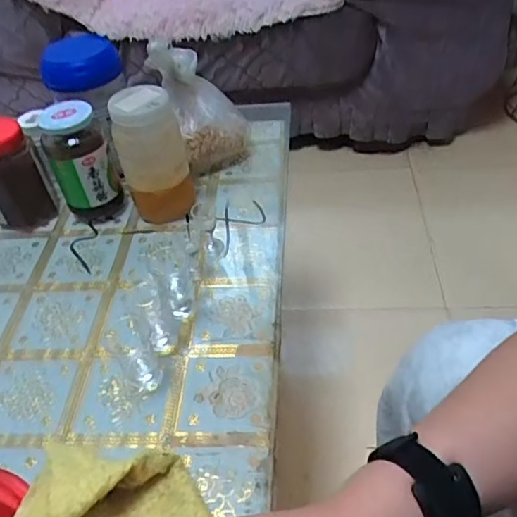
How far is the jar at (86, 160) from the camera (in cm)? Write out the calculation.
Edges: (56, 103), (105, 219)
Real span ≈ 16.6 cm
Span in pixels = √((105 - 56)² + (219 - 103)²) = 126 px
Focal length ≈ 540 px
Distance from the camera = focal length · real span / span in pixels = 540 · 16.6 / 126 = 71.1 cm
